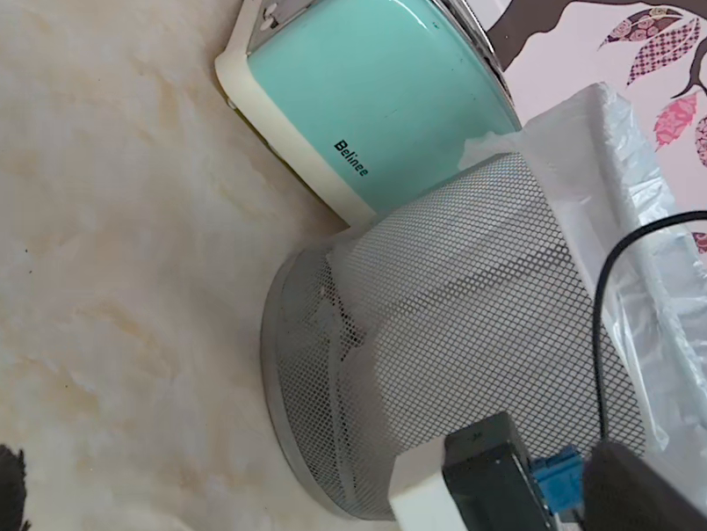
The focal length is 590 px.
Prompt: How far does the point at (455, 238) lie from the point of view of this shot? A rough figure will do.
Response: Approx. 41 cm

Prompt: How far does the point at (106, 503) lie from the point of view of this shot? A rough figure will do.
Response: Approx. 34 cm

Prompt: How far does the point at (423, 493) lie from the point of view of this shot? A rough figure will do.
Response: Approx. 20 cm

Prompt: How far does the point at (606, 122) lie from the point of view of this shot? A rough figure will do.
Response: Approx. 34 cm

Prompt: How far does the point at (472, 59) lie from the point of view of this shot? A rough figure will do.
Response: Approx. 47 cm

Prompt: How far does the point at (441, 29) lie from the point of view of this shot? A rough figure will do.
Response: Approx. 44 cm

